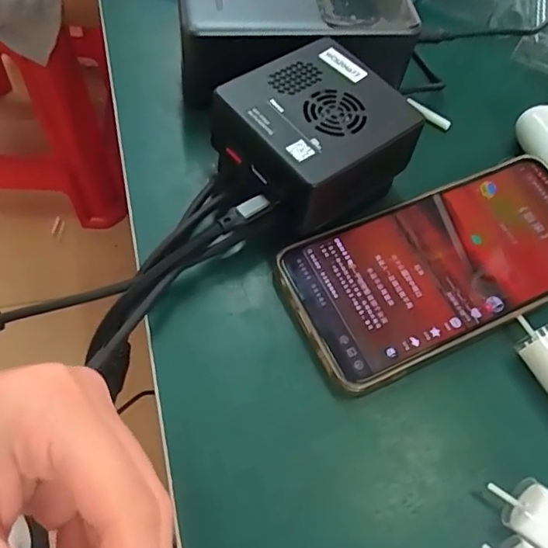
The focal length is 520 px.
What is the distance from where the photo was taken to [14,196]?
1045 mm

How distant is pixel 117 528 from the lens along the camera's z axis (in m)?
0.131

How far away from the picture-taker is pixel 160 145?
0.293 metres

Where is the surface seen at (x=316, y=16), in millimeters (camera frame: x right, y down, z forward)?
(23, -138, 278)

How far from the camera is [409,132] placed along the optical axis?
9.69 inches

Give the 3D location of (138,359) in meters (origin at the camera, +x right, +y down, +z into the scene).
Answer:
(-0.062, 0.040, 0.240)

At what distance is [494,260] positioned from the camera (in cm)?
25.5

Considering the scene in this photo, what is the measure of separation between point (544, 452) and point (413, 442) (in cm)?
5.7

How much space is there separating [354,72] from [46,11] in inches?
22.38

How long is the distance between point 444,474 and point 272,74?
0.653 feet

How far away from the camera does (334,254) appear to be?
251mm

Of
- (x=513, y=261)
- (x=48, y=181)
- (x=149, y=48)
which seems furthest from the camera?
(x=48, y=181)

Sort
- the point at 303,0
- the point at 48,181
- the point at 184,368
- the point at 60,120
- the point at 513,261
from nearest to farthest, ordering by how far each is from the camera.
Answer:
the point at 184,368 < the point at 513,261 < the point at 303,0 < the point at 48,181 < the point at 60,120

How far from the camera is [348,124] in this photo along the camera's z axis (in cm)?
24.1

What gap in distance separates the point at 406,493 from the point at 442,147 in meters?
0.202

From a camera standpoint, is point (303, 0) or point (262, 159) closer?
point (262, 159)

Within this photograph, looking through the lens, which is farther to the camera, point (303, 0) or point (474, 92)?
point (474, 92)

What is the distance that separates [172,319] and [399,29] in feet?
0.637

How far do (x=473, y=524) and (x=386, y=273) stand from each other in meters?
0.111

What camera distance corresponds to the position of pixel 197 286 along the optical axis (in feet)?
0.828

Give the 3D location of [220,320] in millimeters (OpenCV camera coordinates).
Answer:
(-25, 21, 241)

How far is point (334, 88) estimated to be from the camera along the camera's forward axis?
9.92 inches

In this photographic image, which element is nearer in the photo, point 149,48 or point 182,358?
point 182,358
